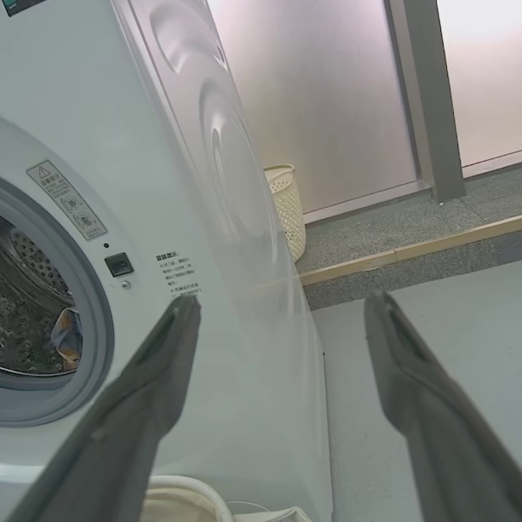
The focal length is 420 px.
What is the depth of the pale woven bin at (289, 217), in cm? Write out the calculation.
Real span ≈ 26.6 cm
Endpoints: (278, 165), (298, 257)
Span in the image = √((298 − 278)² + (257 − 165)²) = 94 px
Distance from the camera = focal length × real span ÷ span in the image = 420 × 26.6 ÷ 94 = 118.9 cm
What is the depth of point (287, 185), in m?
1.102
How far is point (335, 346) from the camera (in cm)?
100.0
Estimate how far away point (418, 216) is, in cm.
122.2
